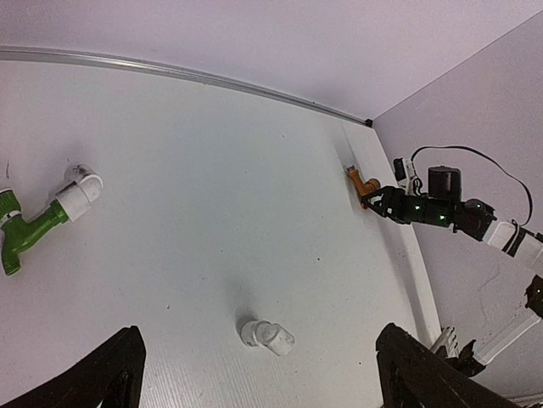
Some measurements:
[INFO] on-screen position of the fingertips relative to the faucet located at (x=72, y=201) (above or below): below
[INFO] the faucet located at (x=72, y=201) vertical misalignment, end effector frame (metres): down by 0.027
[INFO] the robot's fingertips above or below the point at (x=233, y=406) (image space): above
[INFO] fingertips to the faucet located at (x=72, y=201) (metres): 0.265
